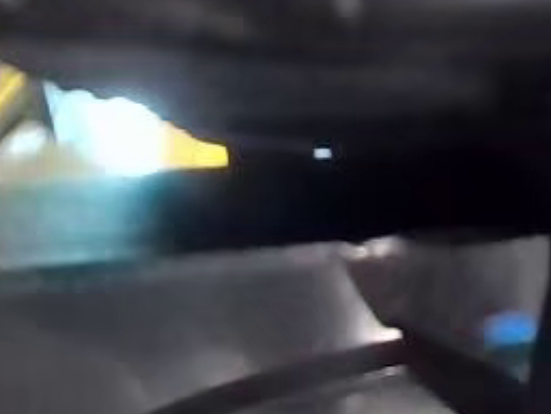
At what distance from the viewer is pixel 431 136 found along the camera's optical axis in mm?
64

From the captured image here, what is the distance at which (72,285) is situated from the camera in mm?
84

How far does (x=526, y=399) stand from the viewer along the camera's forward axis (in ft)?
0.219

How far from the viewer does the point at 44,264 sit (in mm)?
84

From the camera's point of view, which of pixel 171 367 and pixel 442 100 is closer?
pixel 442 100

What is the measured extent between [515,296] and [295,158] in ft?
0.118

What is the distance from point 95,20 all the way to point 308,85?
0.017 metres

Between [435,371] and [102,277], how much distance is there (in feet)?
0.142

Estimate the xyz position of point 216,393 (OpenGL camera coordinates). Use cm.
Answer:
(-0.8, -2.4, -8.5)

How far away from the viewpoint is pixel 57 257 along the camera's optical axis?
85 millimetres

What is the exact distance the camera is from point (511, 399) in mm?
80

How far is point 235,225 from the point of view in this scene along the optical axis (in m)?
0.086

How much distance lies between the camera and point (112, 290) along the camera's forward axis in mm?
83

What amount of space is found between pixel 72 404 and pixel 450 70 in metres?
0.064

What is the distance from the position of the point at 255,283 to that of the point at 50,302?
0.024m

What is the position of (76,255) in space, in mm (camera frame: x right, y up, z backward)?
(-23, -6, -85)

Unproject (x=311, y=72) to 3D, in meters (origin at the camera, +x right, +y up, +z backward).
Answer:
(0.003, 0.011, -0.055)

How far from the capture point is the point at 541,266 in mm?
77

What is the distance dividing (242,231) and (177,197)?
15 mm

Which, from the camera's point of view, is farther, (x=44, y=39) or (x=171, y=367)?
(x=171, y=367)
